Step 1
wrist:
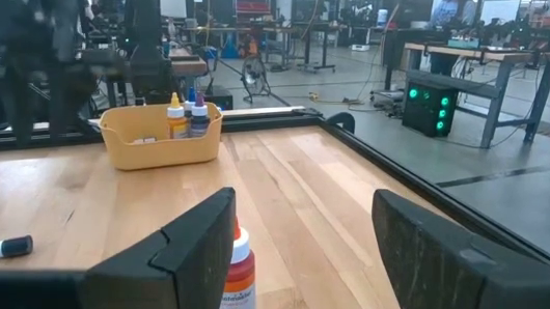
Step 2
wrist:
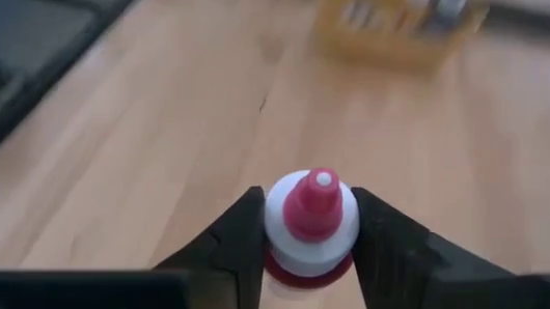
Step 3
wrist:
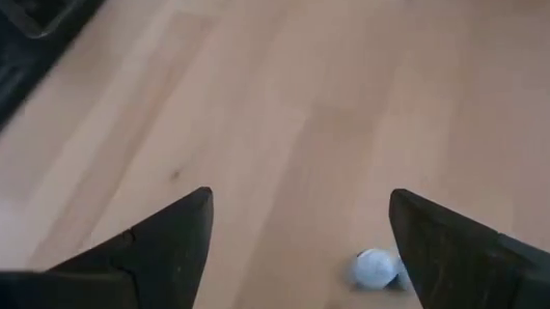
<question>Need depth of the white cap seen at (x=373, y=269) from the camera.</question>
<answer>Roughly 0.15 metres.</answer>
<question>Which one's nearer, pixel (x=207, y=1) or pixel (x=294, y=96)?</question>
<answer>Pixel (x=294, y=96).</answer>
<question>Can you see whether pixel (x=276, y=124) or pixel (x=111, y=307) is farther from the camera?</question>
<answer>Pixel (x=276, y=124).</answer>
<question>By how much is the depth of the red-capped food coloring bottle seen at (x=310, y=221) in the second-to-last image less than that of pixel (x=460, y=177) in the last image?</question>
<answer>0.13 metres.</answer>
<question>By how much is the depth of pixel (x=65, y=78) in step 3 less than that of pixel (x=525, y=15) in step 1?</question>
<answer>3.10 metres.</answer>
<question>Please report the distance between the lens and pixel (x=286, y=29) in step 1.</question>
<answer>Roughly 4.66 metres.</answer>
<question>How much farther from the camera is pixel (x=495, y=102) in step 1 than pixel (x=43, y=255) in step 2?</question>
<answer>2.70 metres.</answer>
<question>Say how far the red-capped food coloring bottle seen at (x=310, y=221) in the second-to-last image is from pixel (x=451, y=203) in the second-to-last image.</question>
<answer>Roughly 0.31 metres.</answer>
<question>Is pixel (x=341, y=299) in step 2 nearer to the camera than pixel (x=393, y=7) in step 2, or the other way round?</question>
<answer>Pixel (x=341, y=299) in step 2.</answer>
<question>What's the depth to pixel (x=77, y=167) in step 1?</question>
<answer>Roughly 0.58 metres.</answer>
